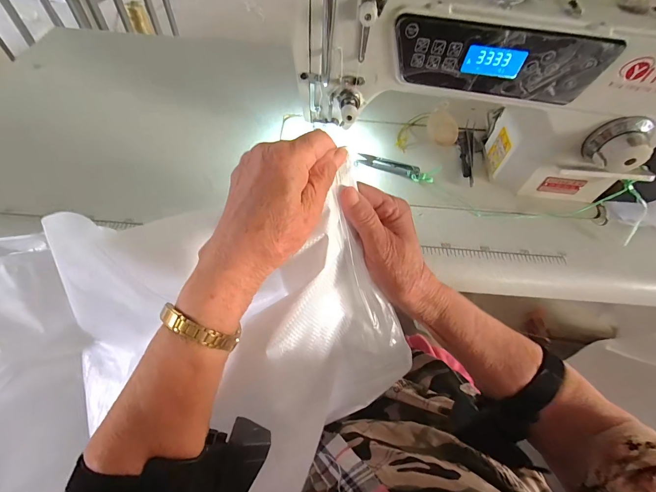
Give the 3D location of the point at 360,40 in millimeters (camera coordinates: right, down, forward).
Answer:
(31, -200, 311)

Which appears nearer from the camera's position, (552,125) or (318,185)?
(318,185)

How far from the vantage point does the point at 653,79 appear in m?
0.308

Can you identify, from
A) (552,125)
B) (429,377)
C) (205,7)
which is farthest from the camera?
(205,7)

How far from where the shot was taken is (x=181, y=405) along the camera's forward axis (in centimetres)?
19.1

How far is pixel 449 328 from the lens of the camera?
0.276 metres

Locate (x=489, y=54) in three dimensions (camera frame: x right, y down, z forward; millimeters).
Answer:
(158, -186, 312)

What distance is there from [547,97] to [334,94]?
0.220 m

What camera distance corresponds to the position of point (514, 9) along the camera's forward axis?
29.4cm

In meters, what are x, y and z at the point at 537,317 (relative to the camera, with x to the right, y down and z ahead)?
(0.635, 0.217, 0.970)

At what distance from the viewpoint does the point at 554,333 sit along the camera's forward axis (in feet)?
3.157

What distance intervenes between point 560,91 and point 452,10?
0.138 m

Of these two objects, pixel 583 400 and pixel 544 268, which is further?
pixel 544 268

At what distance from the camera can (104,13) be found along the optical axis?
1314 mm

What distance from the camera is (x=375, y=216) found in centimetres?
25.6

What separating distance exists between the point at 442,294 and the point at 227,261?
17.8 cm

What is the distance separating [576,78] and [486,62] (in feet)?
0.286

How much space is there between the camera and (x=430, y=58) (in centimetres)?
31.7

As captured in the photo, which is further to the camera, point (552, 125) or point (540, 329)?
point (540, 329)

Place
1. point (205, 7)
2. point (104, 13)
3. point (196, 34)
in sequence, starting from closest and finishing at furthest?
point (104, 13)
point (196, 34)
point (205, 7)

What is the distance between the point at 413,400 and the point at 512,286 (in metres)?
0.193

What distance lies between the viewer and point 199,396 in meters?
0.197

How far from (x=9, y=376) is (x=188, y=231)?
407 millimetres
